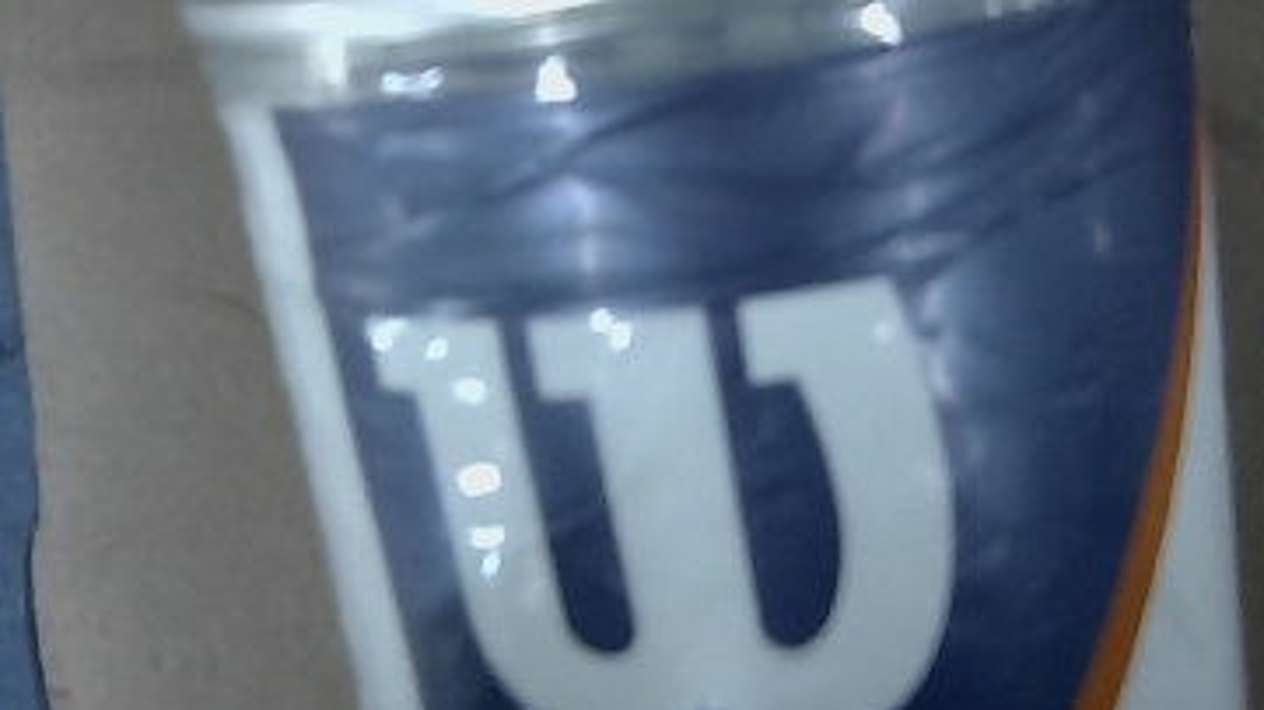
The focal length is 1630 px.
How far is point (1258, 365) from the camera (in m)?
0.18
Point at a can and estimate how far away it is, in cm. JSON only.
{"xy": [733, 218], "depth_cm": 11.8}
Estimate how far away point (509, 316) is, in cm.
12.3
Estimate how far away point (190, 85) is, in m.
0.16
